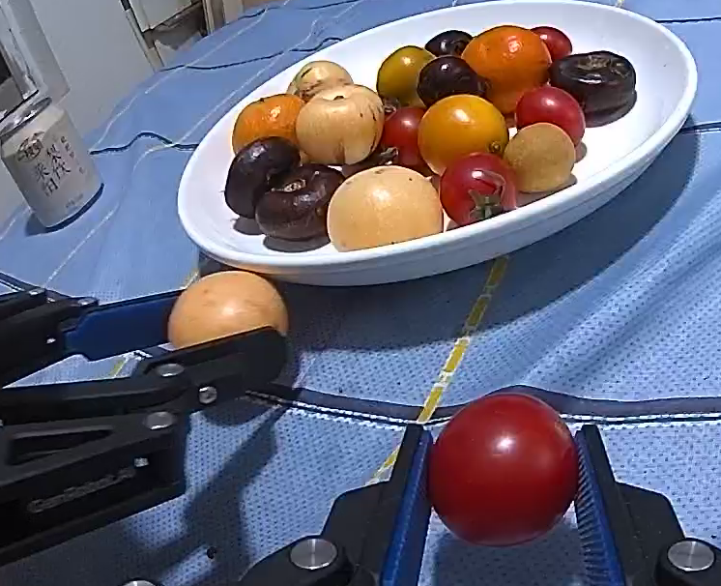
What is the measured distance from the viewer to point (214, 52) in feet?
2.150

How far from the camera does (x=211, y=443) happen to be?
20.6 cm

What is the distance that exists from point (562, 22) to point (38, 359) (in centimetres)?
32.1

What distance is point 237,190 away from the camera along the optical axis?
0.267 m

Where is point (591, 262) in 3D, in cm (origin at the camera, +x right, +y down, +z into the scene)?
(8.1, -1.1, 20.1)

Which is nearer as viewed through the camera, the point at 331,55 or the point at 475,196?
the point at 475,196

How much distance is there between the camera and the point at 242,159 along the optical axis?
26.5 cm

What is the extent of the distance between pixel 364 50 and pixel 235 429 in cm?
26.6

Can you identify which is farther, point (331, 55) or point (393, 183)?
point (331, 55)

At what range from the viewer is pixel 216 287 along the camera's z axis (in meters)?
0.201

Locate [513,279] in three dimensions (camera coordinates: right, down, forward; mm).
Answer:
(55, -5, 210)

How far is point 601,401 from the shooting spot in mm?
158

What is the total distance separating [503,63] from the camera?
25.9cm

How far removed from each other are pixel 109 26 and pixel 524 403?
65.76 inches

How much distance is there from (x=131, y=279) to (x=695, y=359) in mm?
276

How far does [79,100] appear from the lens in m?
1.395

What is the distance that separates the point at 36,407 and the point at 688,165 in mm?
248

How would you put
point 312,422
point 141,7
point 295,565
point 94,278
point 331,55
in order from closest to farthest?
1. point 295,565
2. point 312,422
3. point 94,278
4. point 331,55
5. point 141,7

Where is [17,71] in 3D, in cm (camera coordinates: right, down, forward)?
(-92.4, -54.9, 128.7)

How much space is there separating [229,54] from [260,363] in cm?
53.8

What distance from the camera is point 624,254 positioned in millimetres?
196

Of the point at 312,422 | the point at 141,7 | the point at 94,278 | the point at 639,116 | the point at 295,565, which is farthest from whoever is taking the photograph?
the point at 141,7

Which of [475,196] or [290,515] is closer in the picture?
[290,515]
